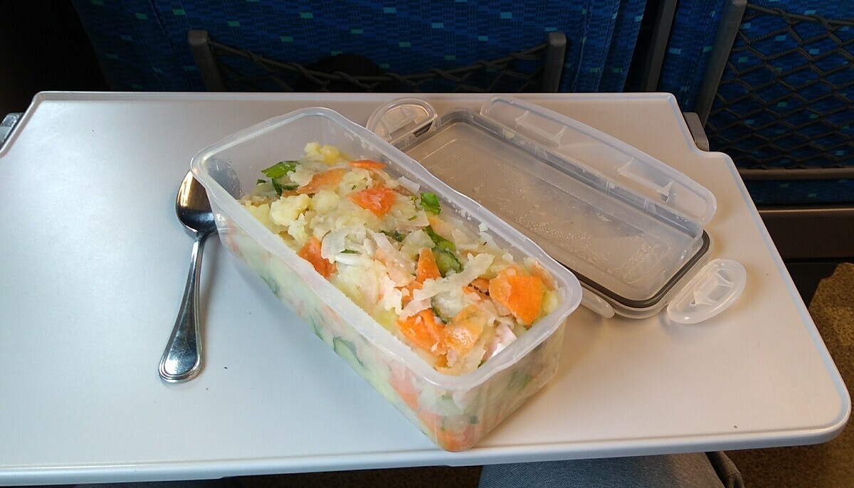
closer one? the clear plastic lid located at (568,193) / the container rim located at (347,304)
The container rim.
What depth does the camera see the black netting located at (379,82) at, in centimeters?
64.4 centimeters.
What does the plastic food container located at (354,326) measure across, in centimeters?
9.1 centimeters.
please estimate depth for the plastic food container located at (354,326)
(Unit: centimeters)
37.9 centimeters.
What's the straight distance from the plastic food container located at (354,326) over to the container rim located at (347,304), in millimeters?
10 millimeters.
